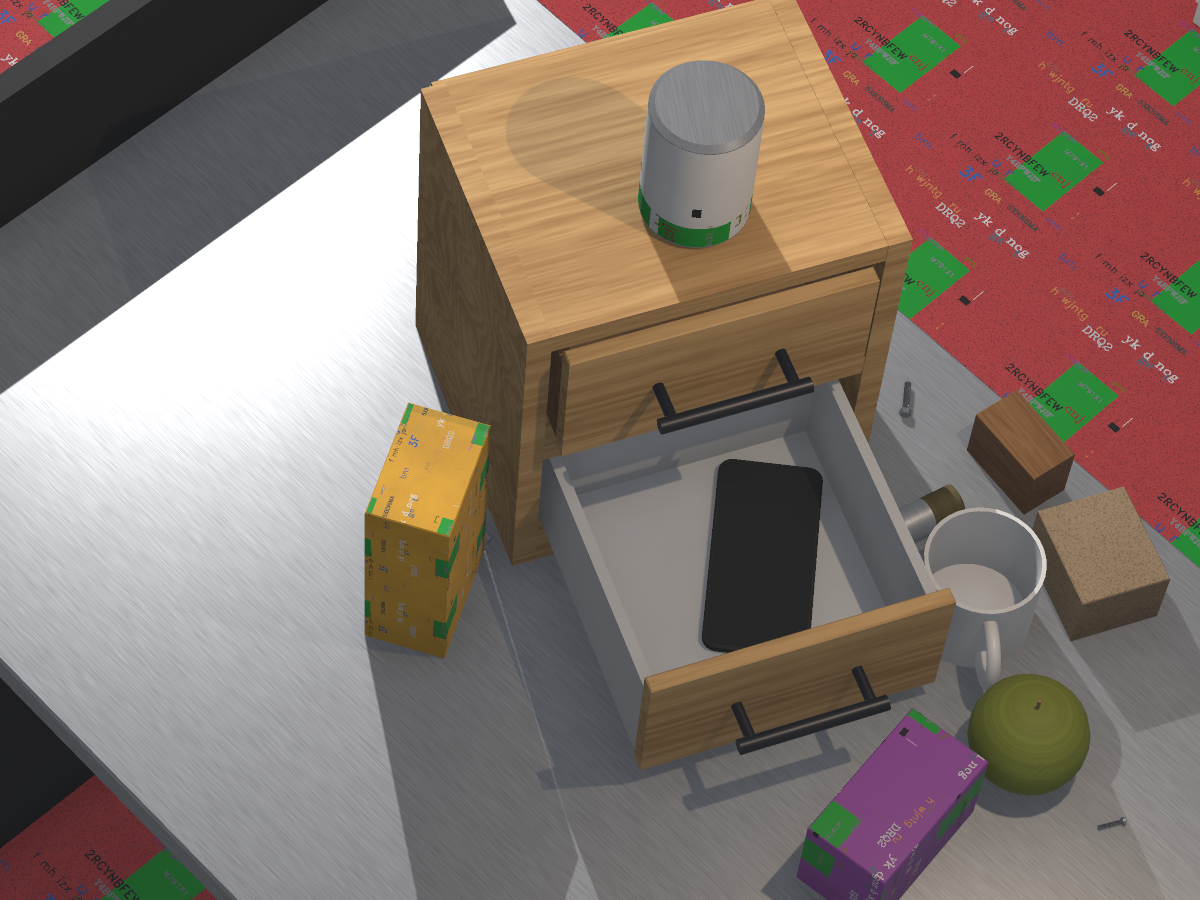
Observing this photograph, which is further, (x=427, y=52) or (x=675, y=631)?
(x=427, y=52)

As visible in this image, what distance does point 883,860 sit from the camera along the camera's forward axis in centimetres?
243.1

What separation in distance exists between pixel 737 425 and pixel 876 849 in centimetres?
34.8

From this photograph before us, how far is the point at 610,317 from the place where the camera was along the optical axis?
94.34 inches

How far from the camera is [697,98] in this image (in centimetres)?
235.5

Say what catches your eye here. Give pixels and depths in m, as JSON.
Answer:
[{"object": "box", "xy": [426, 529], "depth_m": 2.440}, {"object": "bolt", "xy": [906, 401], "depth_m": 2.704}]

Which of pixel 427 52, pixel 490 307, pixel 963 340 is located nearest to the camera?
pixel 490 307

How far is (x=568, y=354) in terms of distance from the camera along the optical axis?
7.881ft

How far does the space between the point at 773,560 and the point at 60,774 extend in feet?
3.57

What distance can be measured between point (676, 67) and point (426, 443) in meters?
0.31

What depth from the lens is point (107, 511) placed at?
262.6 cm

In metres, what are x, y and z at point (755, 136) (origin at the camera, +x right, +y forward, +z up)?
(0.098, 2.349, 0.197)

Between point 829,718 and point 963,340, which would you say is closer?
point 829,718

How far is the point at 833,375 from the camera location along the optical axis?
8.301ft

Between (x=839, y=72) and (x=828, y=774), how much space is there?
1601 mm

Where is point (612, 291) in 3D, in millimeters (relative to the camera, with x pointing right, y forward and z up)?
(8, 2407, 102)

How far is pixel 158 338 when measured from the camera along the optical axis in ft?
8.87

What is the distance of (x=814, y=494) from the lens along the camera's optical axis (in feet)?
8.63
